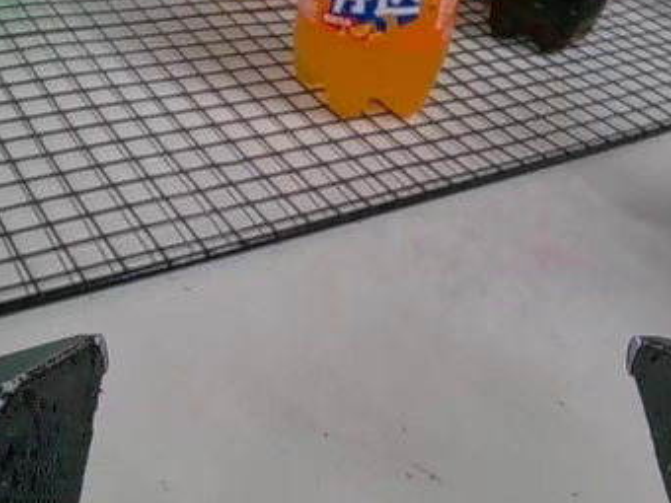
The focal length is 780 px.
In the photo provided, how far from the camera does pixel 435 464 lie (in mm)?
192

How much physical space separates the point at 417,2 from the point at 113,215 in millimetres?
131

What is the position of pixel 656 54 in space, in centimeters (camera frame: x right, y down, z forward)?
(17.1, -10.5, 42.9)

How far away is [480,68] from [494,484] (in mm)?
238

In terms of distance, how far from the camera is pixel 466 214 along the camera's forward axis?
0.926 feet

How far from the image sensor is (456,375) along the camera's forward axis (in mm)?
218

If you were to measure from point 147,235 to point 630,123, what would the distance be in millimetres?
230

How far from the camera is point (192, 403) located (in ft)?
0.631

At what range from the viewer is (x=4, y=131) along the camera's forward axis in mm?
270

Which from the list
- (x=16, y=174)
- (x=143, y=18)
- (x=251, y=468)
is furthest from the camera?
(x=143, y=18)

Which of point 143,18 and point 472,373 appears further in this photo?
point 143,18

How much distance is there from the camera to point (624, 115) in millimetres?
365

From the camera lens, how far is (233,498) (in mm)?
173

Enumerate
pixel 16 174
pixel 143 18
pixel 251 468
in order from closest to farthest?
1. pixel 251 468
2. pixel 16 174
3. pixel 143 18

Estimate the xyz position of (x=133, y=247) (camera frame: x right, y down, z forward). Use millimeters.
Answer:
(-61, -1, 234)

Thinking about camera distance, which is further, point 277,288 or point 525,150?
point 525,150

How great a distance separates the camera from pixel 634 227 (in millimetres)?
293

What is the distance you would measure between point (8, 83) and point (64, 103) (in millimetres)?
23

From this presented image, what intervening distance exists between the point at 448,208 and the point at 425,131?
54mm

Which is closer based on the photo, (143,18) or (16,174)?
(16,174)

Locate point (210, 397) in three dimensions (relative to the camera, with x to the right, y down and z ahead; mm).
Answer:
(-32, 37, 195)

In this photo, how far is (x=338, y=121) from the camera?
1.038 feet

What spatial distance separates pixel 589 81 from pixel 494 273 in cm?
17.7
